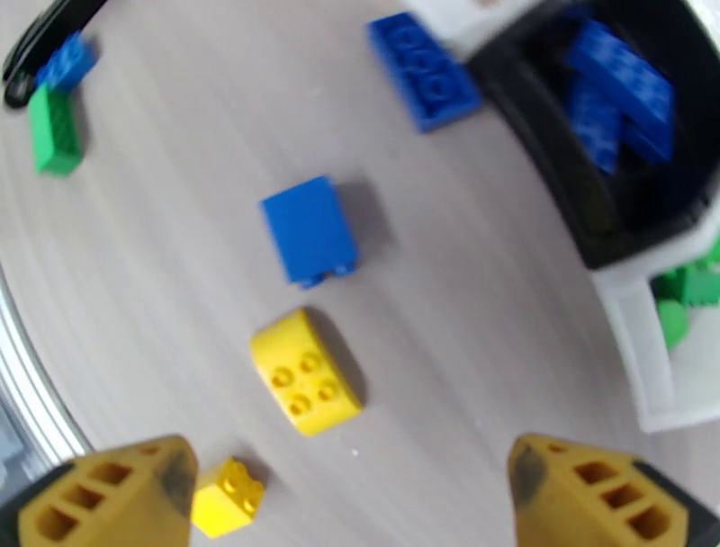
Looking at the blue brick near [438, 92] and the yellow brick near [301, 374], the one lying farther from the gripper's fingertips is the blue brick.
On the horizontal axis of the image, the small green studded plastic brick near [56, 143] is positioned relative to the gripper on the left.
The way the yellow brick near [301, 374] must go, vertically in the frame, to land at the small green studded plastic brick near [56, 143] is up.
